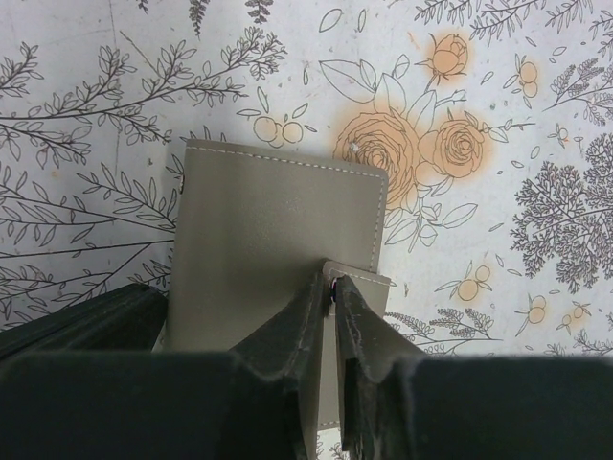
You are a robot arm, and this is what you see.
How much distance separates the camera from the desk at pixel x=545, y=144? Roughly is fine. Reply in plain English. Seen from the camera, the desk at pixel x=545, y=144 lies at a depth of 8 in.
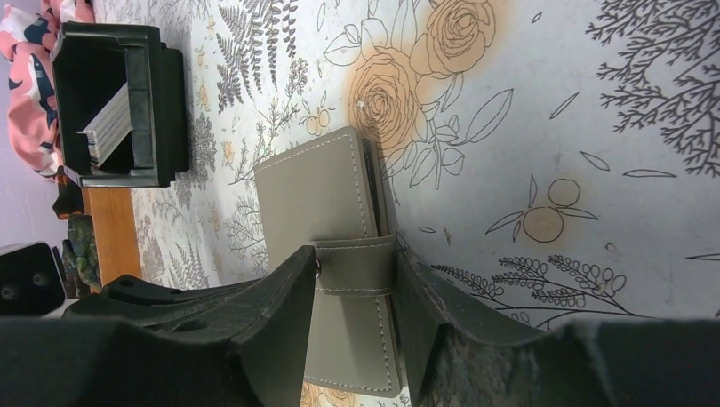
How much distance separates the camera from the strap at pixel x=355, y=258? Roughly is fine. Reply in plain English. Seen from the camera, the strap at pixel x=355, y=258 lies at a depth of 6 in.
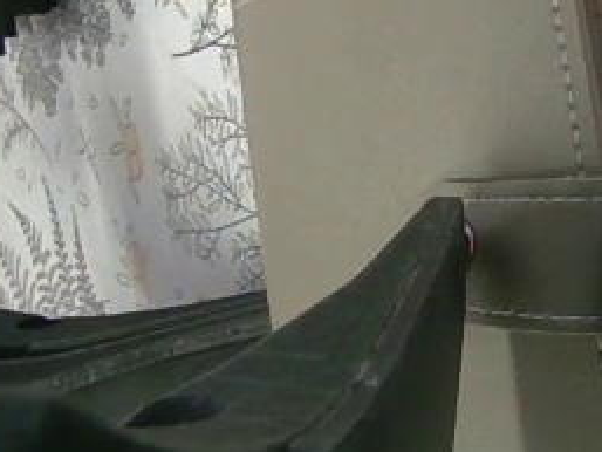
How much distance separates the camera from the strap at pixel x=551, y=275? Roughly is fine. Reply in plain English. Seen from the camera, the strap at pixel x=551, y=275 lies at a depth of 6 in.
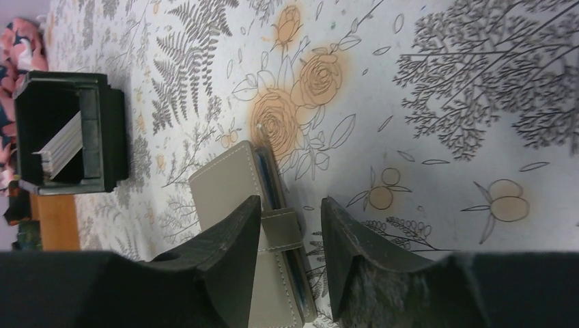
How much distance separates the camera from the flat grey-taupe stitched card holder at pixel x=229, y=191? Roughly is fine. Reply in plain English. Seen from the camera, the flat grey-taupe stitched card holder at pixel x=229, y=191 lies at a depth of 7 in.
